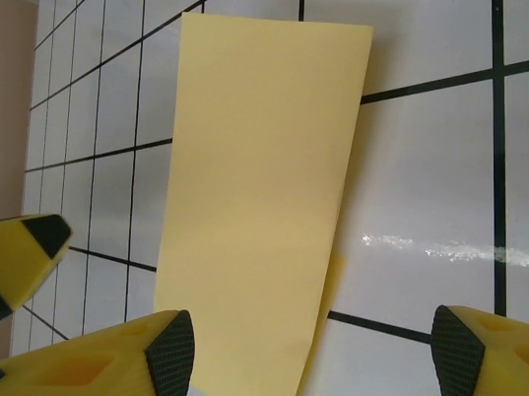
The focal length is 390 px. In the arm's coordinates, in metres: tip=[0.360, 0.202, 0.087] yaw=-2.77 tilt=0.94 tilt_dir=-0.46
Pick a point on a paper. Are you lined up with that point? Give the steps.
Paper: pixel (270, 89)
Spot straight below the gripper: (445, 300)
Offset right in the image ~ -0.065 m
Offset up in the image ~ 0.096 m
Image right, in the arm's axes = (cos(yaw), sin(yaw)) = (cos(-2.77), sin(-2.77)) = (-0.932, -0.363)
Image up, in the arm's axes = (-sin(yaw), cos(yaw)) = (0.363, -0.932)
Move = offset right * image right + offset up * image up = -0.065 * (-0.932, -0.363) + 0.096 * (0.363, -0.932) = (0.095, -0.066) m
New position = tip + move = (0.360, 0.202) + (0.095, -0.066) = (0.455, 0.136) m
Distance to move = sqrt(0.095**2 + (-0.066)**2) = 0.116 m
Lined up (within 0.02 m)? 0.116 >= 0.02, so no
